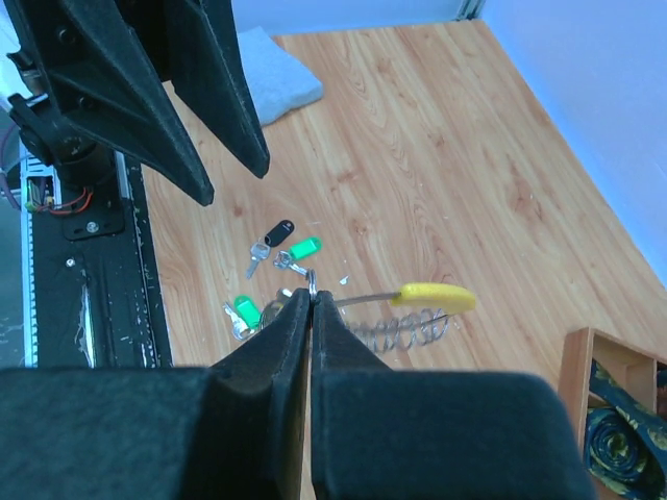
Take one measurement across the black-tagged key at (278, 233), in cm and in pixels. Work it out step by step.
Physical size: about 4.7 cm
Endpoints: (267, 245), (291, 221)
Size in the image = sqrt((291 - 267)^2 + (245 - 221)^2) = 34 px
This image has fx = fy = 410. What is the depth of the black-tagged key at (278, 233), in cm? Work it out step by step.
Distance = focal length * physical size / size in the image = 410 * 4.7 / 34 = 56.7 cm
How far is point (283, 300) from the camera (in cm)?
51.3
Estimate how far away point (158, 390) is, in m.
0.032
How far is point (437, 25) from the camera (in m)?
0.816
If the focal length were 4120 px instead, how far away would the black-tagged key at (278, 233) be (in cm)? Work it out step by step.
Distance = focal length * physical size / size in the image = 4120 * 4.7 / 34 = 569.5 cm
